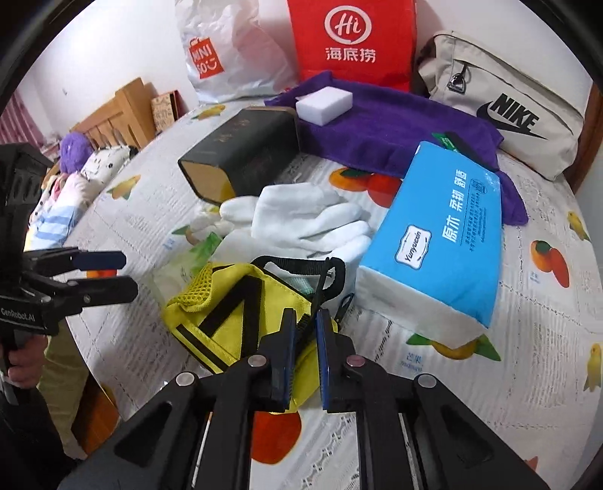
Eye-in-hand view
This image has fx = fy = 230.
Taking depth into account, point 215,271 and point 325,390 are 10 centimetres apart.
Along the camera's viewing axis, point 210,200 is 24 centimetres out.
In this image, the depth of point 325,390 is roughly 7 centimetres.
The photo places point 145,128 at a depth of 67 centimetres.
The additional distance from the camera to point 296,236, beyond point 215,271, is 4 centimetres.
Of the pair point 136,117 and point 277,389, the one farther out is point 136,117.
As the crow flies, point 136,117 to point 145,128 is 7 centimetres.
